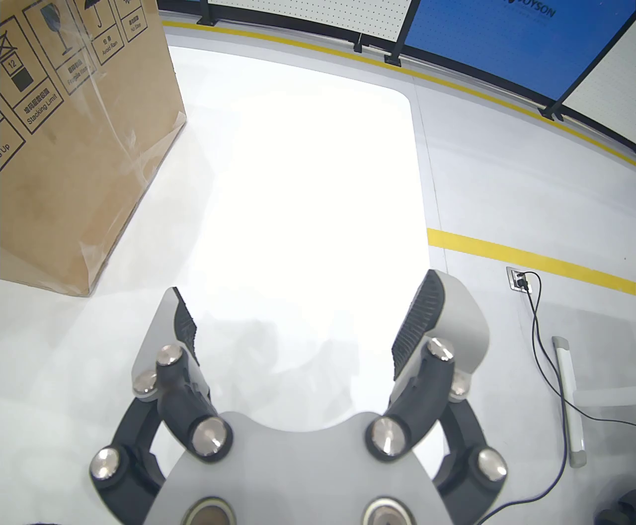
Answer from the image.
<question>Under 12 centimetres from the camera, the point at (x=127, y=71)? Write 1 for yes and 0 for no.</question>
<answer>0</answer>
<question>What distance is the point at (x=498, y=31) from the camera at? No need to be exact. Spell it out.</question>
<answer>One hundred fifty-one centimetres.</answer>
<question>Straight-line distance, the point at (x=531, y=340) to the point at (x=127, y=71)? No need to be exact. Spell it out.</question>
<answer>One hundred thirty-nine centimetres.</answer>
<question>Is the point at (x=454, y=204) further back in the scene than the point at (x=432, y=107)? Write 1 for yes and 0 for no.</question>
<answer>0</answer>
